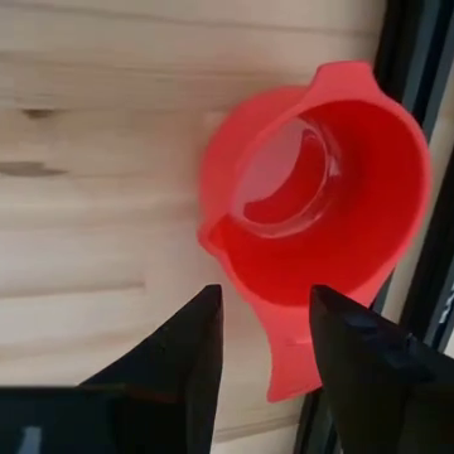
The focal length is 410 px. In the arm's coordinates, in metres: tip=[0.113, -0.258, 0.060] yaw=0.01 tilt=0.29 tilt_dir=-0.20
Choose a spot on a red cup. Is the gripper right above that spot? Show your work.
Red cup: at (315, 187)
Spot straight below the gripper: (241, 252)
Gap right in the image: about 0.044 m
Gap up in the image: about 0.008 m
Image right, in the arm's axes = (cos(yaw), sin(yaw)) = (cos(0.01), sin(0.01)) = (1.000, 0.010)
Image up, in the arm's axes = (-sin(yaw), cos(yaw)) = (-0.010, 1.000)
Move = gap right * image right + gap up * image up = 0.044 * (1.000, 0.010) + 0.008 * (-0.010, 1.000) = (0.044, 0.008) m
Goal = tip + move = (0.113, -0.258) + (0.044, 0.008) = (0.157, -0.250) m
Length of the move = sqrt(0.044^2 + 0.008^2) = 0.045 m
Lined up (within 0.02 m)? 0.045 >= 0.02, so no
